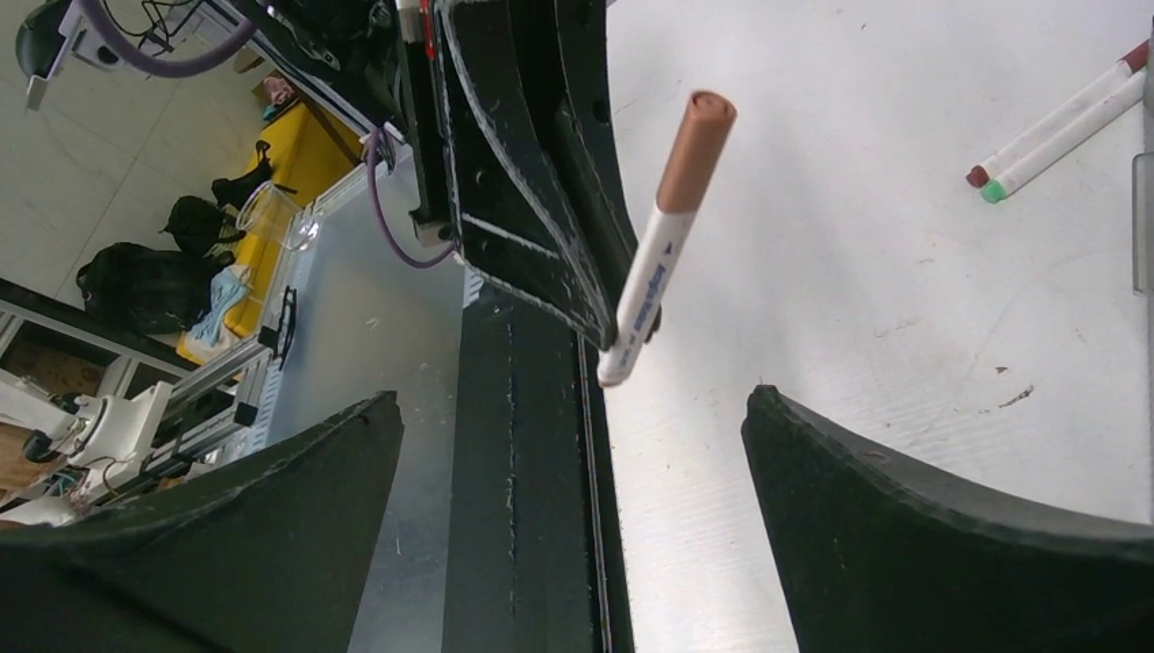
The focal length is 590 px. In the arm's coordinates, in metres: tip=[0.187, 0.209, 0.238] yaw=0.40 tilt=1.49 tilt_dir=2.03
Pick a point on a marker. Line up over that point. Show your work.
Marker: at (711, 112)
Spot straight below the gripper: (824, 565)
Offset right in the image: about 0.055 m (measured parallel to the ground, though from here the point appears left of the landing spot)
Offset up in the image: about 0.048 m
Image right, in the arm's axes = (cos(yaw), sin(yaw)) = (cos(0.40), sin(0.40)) = (0.921, 0.389)
Image up, in the arm's axes = (-sin(yaw), cos(yaw)) = (-0.389, 0.921)
Move = offset right * image right + offset up * image up = 0.055 * (0.921, 0.389) + 0.048 * (-0.389, 0.921) = (0.032, 0.066) m
Target = tip + move = (0.187, 0.209) + (0.032, 0.066) = (0.219, 0.275) m
Length of the move = sqrt(0.032^2 + 0.066^2) = 0.073 m
Already lined up (within 0.02 m)? 0.073 >= 0.02, so no
